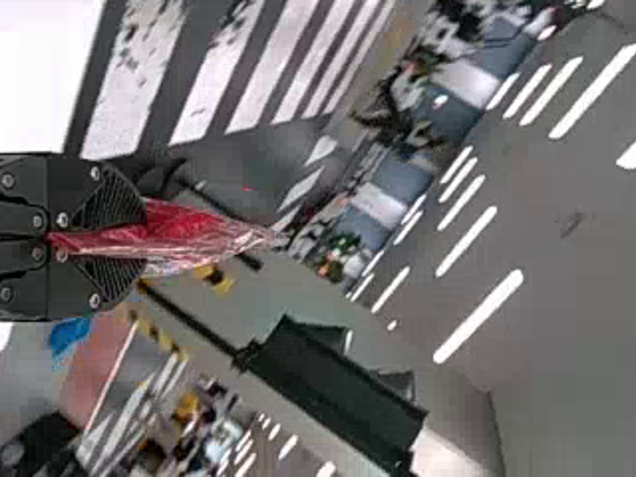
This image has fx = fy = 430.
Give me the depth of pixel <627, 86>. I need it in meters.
4.74 m
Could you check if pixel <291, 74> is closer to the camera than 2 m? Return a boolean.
False
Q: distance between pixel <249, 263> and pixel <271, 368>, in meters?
0.83 m
